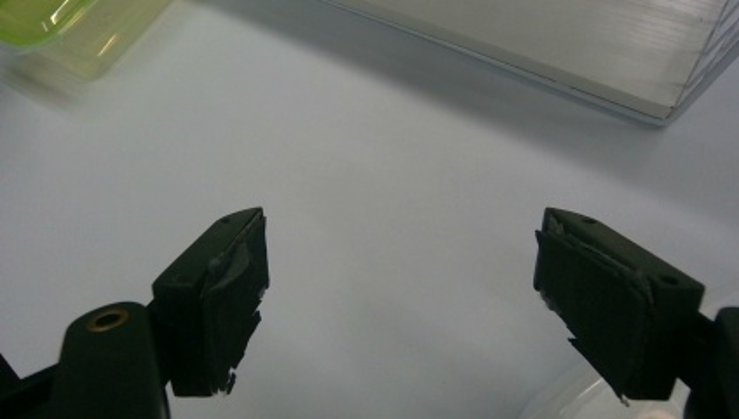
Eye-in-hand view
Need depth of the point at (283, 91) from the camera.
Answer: Its depth is about 262 mm.
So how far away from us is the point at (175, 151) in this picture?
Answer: Looks like 253 mm.
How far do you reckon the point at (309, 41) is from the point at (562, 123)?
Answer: Best guess: 182 mm.
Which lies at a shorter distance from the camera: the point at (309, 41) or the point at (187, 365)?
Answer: I'd say the point at (187, 365).
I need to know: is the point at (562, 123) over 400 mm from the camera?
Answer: No
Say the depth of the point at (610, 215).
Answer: The depth is 196 mm.
